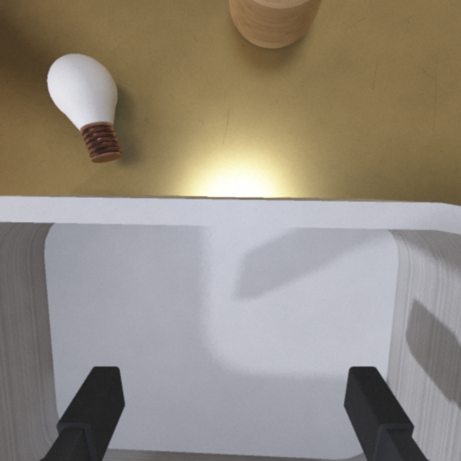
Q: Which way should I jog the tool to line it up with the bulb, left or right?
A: Left
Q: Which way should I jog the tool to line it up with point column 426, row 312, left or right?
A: Right
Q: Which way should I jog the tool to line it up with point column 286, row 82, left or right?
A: Right
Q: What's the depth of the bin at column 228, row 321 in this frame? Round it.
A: Approximately 6 inches
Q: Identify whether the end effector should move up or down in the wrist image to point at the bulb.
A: Up
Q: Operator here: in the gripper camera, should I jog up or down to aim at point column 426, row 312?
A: Up
